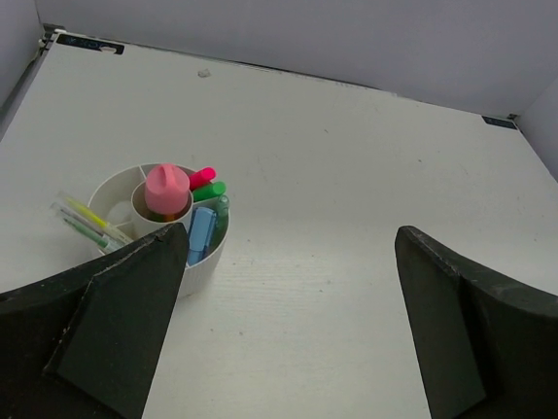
Q1. In which lateral direction, left or right, does the pink cap @ 167,186 sit relative to the gripper?
A1. Left.

Q2. In which lateral direction, left or right, does the blue pen @ 204,217 sit relative to the gripper?
A2. Left.

Q3. In which lateral direction, left or right, does the green cap @ 215,190 sit relative to the gripper?
A3. Left.

